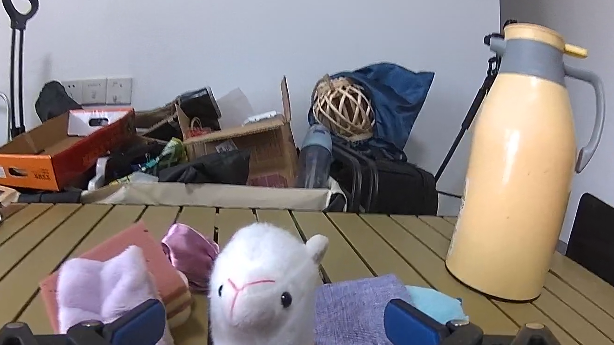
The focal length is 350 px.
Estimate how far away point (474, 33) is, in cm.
109.7
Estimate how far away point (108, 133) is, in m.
0.714
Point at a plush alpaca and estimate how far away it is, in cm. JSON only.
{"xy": [266, 280], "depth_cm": 13.8}
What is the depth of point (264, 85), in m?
1.066
